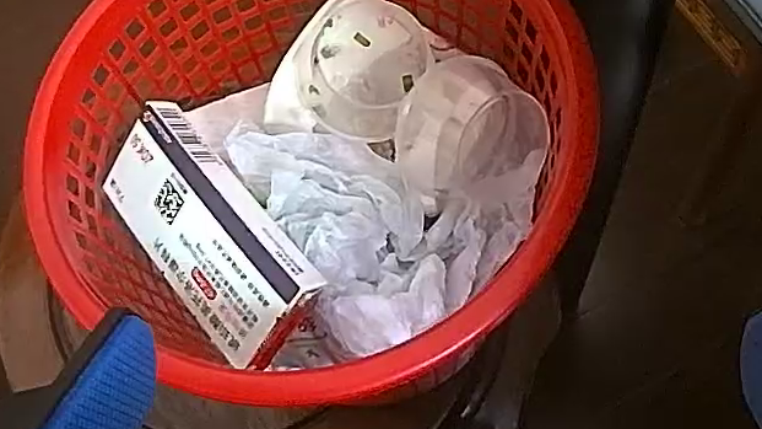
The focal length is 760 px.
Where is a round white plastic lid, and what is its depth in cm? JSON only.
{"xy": [351, 68], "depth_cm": 29.7}
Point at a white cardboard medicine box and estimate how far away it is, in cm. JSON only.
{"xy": [216, 240], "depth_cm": 25.2}
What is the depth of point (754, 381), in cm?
10.1
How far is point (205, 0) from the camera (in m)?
0.32
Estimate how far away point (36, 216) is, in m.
0.23
